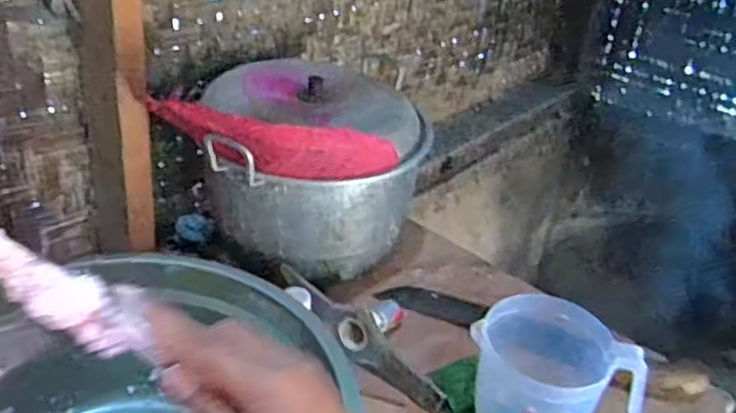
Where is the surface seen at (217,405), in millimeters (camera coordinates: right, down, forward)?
(-68, 90, 311)

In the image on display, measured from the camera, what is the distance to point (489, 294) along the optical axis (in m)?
1.00

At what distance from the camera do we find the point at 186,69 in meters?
1.00

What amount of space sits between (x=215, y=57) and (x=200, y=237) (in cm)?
28.9

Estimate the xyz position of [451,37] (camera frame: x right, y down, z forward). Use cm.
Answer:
(17.8, -36.1, 146.6)

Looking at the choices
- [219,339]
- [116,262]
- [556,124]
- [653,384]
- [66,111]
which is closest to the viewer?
[219,339]

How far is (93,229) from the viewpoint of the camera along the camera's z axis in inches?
40.01

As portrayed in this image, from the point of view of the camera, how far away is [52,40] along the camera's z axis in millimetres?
850

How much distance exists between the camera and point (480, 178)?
63.36 inches

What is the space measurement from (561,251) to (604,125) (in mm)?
463

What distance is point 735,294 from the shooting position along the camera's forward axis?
67.83 inches

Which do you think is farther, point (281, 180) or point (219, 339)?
point (281, 180)

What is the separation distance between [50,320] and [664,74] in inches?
70.08

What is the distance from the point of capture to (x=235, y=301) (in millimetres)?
687

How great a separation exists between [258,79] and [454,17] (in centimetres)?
63.8

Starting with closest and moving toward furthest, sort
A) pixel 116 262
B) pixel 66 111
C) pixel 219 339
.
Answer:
pixel 219 339, pixel 116 262, pixel 66 111

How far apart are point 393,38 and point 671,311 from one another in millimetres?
1232

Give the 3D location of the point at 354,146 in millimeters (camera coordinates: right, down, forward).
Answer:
(-15, -68, 770)

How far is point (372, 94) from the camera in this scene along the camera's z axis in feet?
3.06

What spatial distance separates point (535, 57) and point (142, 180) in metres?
1.24

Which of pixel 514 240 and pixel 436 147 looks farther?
pixel 514 240

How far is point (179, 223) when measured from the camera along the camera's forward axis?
1113 millimetres

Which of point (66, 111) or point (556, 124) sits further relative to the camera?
point (556, 124)
